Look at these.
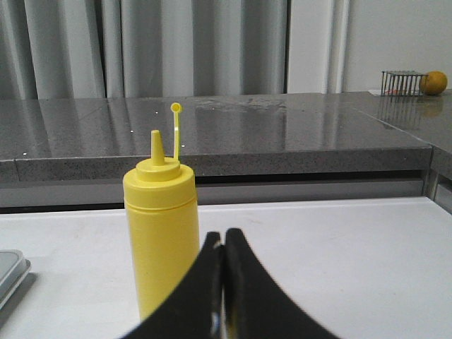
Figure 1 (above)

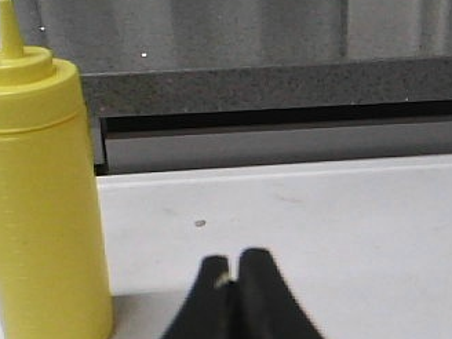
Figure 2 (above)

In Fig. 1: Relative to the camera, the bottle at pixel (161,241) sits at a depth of 11.4 inches.
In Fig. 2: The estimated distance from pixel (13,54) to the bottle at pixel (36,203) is 3.0 inches.
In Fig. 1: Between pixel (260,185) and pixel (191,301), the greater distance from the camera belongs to pixel (260,185).
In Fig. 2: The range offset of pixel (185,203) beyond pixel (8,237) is 8.1 inches.
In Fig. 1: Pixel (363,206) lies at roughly 23.4 inches from the camera.
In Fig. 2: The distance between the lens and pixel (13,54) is 13.4 inches.
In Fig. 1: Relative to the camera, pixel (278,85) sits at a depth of 47.2 inches.
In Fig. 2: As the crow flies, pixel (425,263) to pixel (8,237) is 10.7 inches.
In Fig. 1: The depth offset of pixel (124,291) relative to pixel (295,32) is -28.2 inches.
